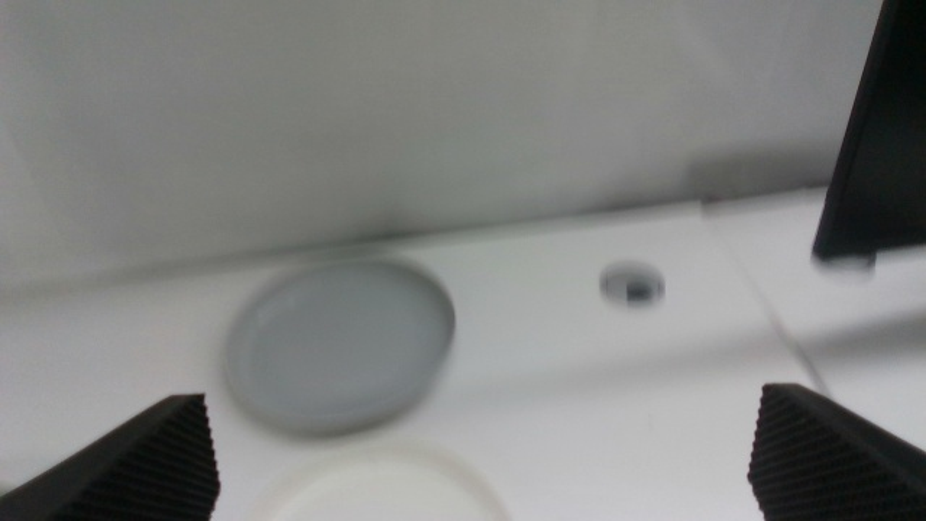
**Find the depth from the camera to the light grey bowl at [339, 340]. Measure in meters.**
Depth: 0.534m.

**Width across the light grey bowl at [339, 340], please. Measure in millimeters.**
Looks like 182mm.

